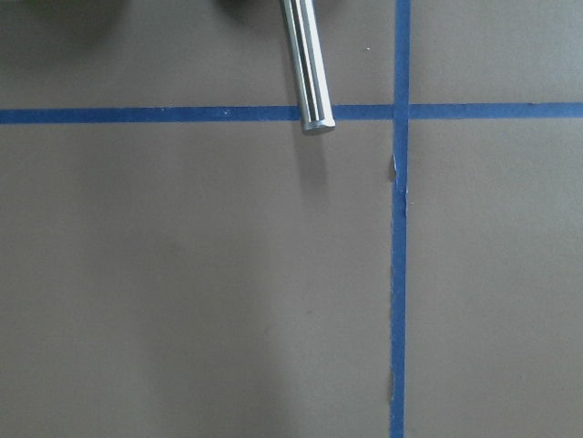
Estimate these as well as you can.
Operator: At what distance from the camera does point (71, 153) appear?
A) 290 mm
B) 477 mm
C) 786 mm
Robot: A
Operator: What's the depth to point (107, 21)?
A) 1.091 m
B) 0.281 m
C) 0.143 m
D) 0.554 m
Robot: B
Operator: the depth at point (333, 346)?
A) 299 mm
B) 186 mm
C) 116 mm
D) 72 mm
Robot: A
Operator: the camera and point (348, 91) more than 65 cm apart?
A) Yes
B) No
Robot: B
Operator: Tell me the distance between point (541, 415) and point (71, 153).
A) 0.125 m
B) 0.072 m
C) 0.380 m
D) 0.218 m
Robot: C
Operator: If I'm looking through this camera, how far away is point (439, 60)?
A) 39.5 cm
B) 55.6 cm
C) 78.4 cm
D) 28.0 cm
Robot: D
